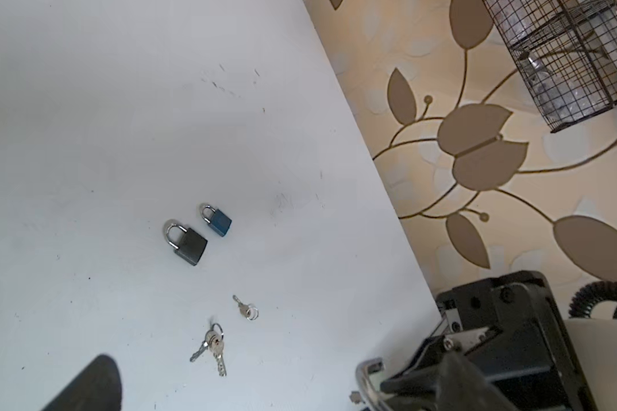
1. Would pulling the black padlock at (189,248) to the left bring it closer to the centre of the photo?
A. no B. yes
A.
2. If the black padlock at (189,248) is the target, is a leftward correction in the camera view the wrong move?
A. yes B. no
B.
